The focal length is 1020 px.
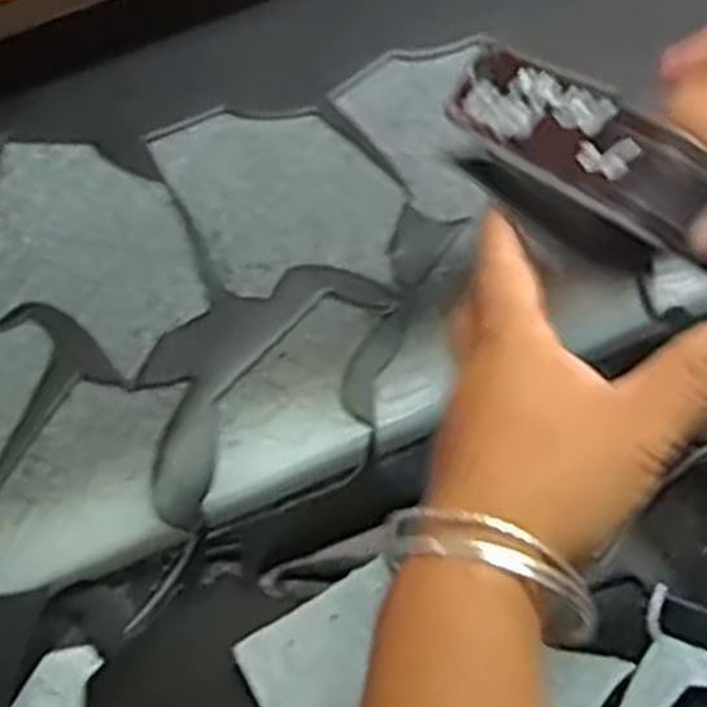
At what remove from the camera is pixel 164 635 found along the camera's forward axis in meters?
0.43

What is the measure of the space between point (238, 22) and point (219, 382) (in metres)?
0.21

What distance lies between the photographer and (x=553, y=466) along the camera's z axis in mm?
306

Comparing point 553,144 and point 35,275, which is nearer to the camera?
point 553,144

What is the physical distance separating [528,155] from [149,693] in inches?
10.31

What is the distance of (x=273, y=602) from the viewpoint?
0.44 metres

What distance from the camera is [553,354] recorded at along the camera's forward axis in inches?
13.10

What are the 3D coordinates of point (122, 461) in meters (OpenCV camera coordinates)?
(-0.099, 0.046, 0.434)

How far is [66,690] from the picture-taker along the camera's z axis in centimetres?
42.3

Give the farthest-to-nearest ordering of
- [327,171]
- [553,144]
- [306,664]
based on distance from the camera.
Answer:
[327,171] → [306,664] → [553,144]

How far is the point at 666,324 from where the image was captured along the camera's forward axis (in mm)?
477

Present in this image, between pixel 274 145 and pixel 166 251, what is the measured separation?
0.255ft

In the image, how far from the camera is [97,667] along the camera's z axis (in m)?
0.43

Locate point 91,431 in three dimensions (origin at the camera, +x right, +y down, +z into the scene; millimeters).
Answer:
(-115, 34, 441)

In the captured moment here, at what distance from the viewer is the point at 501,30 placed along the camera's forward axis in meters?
0.57

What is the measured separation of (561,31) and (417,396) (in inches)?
9.58

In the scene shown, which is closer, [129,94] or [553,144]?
[553,144]

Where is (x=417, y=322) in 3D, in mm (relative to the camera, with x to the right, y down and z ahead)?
(29, -14, 469)

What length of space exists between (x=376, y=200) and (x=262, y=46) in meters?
0.12

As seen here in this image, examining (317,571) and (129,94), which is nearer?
(317,571)

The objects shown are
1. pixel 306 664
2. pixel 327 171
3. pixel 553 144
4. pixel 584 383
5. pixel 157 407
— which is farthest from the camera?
pixel 327 171

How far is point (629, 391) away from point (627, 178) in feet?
0.24

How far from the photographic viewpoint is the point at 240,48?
53.8 cm
